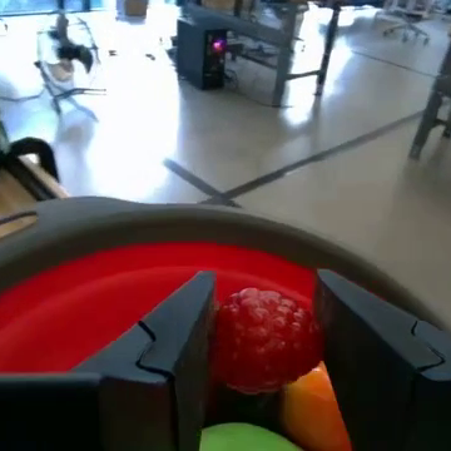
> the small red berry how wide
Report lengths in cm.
around 2.5 centimeters
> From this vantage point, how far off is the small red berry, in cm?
around 8.9 centimeters
